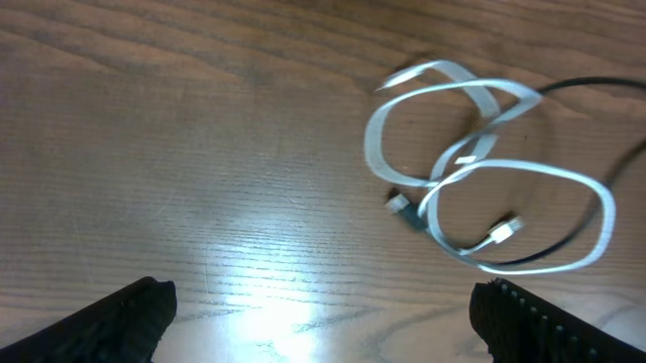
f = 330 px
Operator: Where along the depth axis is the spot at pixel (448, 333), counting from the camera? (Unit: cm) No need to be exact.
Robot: 31 centimetres
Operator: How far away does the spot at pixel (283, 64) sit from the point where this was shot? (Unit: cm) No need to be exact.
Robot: 23 centimetres
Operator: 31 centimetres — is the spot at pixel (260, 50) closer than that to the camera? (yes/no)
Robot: yes
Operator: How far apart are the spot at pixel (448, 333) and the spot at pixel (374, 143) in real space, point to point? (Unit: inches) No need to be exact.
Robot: 8 inches
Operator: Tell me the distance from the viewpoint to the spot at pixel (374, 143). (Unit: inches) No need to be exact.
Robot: 10 inches
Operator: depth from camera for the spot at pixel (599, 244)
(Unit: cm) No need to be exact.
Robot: 31 centimetres
